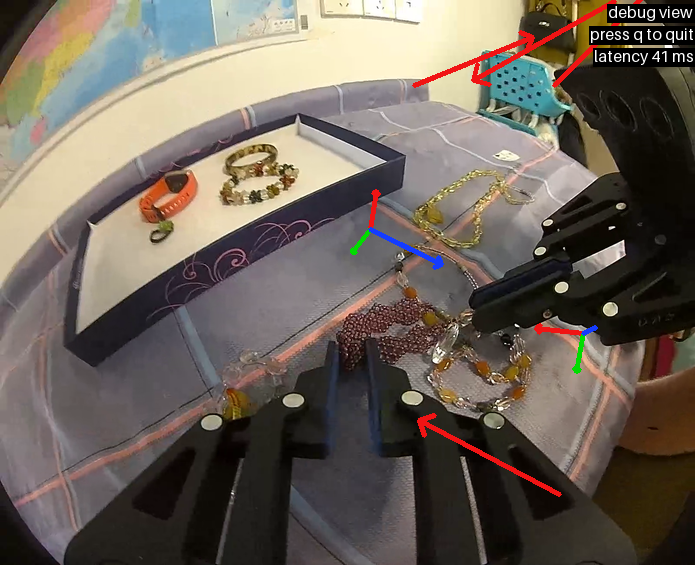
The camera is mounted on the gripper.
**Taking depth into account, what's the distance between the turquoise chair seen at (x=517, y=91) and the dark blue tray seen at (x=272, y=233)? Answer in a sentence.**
Going straight from the turquoise chair seen at (x=517, y=91) to the dark blue tray seen at (x=272, y=233) covers 85.7 centimetres.

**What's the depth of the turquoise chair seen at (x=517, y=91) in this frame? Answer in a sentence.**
Measured from the camera, the turquoise chair seen at (x=517, y=91) is 53.4 centimetres away.

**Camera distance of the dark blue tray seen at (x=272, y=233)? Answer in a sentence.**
The dark blue tray seen at (x=272, y=233) appears at a camera distance of 16.5 centimetres.

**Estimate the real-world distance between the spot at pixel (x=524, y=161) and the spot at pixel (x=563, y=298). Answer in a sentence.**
distance from the spot at pixel (x=524, y=161) to the spot at pixel (x=563, y=298) is roughly 27.2 centimetres

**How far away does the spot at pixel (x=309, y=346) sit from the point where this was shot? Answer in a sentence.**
Seen from the camera, the spot at pixel (x=309, y=346) lies at a depth of 13.3 centimetres.

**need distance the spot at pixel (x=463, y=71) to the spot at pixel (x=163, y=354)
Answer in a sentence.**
The estimated distance from the spot at pixel (x=163, y=354) to the spot at pixel (x=463, y=71) is 87.1 centimetres.

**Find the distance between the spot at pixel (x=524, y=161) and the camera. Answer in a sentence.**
In camera coordinates, the spot at pixel (x=524, y=161) has a depth of 26.3 centimetres.

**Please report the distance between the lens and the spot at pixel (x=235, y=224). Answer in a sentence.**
The distance from the camera to the spot at pixel (x=235, y=224) comes out to 19.6 centimetres.

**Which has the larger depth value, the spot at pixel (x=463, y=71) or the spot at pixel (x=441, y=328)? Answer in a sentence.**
Between the spot at pixel (x=441, y=328) and the spot at pixel (x=463, y=71), the one that lies farther from the camera is the spot at pixel (x=463, y=71).

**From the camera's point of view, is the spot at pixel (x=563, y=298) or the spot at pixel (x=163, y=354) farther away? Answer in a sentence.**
Of the spot at pixel (x=163, y=354) and the spot at pixel (x=563, y=298), the more distant from the viewpoint is the spot at pixel (x=163, y=354).

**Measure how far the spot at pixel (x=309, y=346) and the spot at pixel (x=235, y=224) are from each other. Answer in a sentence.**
A string stretched from the spot at pixel (x=309, y=346) to the spot at pixel (x=235, y=224) would measure 12.3 centimetres.

